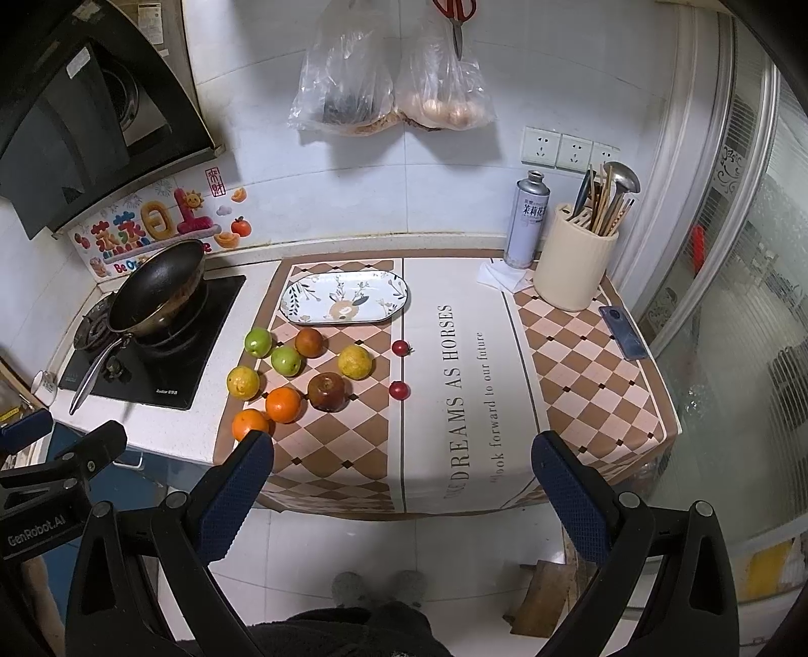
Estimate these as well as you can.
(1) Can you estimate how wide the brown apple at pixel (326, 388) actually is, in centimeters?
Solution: Probably around 6.2 centimeters.
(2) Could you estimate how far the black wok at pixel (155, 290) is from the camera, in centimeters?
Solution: Roughly 63.9 centimeters.
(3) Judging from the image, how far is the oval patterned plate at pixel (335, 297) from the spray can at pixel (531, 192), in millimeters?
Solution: Straight line: 491 millimeters.
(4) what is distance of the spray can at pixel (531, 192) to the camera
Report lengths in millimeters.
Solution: Roughly 574 millimeters from the viewpoint.
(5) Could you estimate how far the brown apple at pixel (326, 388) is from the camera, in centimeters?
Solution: Maybe 47.6 centimeters.
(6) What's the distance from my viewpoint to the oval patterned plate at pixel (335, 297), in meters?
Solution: Roughly 0.672 meters from the viewpoint.
